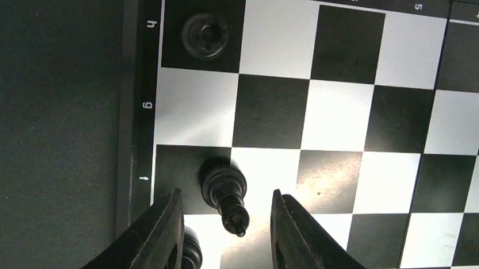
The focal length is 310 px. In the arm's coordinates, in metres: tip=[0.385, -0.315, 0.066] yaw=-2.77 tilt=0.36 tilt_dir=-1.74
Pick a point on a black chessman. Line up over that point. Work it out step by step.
Black chessman: pixel (222, 181)
Spot straight below the gripper: (213, 171)
Error right in the picture: about 0.003 m
Error up in the picture: about -0.003 m
Picture right, in the arm's axes = (cos(yaw), sin(yaw)) = (cos(-2.77), sin(-2.77)) = (-0.932, -0.363)
Picture up, in the arm's axes = (-sin(yaw), cos(yaw)) = (0.363, -0.932)
Move = error right * picture right + error up * picture up = 0.003 * (-0.932, -0.363) + (-0.003) * (0.363, -0.932) = (-0.004, 0.002) m
Target = tip + move = (0.385, -0.315) + (-0.004, 0.002) = (0.381, -0.313) m
Length of the move = sqrt((-0.004)^2 + 0.002^2) = 0.004 m
Already lined up (within 0.02 m)? 0.004 < 0.02, so yes
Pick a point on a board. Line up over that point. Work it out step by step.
Board: pixel (339, 92)
Spot straight below the gripper: (213, 171)
Error right in the picture: about 0.056 m
Error up in the picture: about 0.032 m
Picture right, in the arm's axes = (cos(yaw), sin(yaw)) = (cos(-2.77), sin(-2.77)) = (-0.932, -0.363)
Picture up, in the arm's axes = (-sin(yaw), cos(yaw)) = (0.363, -0.932)
Move = error right * picture right + error up * picture up = 0.056 * (-0.932, -0.363) + 0.032 * (0.363, -0.932) = (-0.041, -0.050) m
Target = tip + move = (0.385, -0.315) + (-0.041, -0.050) = (0.344, -0.365) m
Length of the move = sqrt((-0.041)^2 + (-0.050)^2) = 0.065 m
Already lined up (within 0.02 m)? 0.065 >= 0.02, so no
